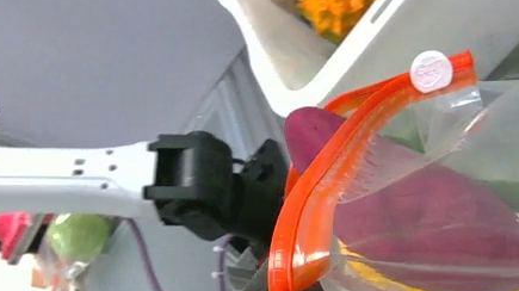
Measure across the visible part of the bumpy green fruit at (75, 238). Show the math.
Physical size ~ 9.7 cm
Endpoints: (47, 238), (107, 238)
Size in the image = 107 - 47 = 60 px
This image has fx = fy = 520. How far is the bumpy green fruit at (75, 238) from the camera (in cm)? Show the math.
Distance from the camera = focal length * physical size / size in the image = 520 * 9.7 / 60 = 84.1 cm
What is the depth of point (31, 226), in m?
1.328
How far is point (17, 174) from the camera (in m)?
0.445
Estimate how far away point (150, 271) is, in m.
0.756
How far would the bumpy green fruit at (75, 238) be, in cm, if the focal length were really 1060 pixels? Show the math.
Distance from the camera = focal length * physical size / size in the image = 1060 * 9.7 / 60 = 171.4 cm
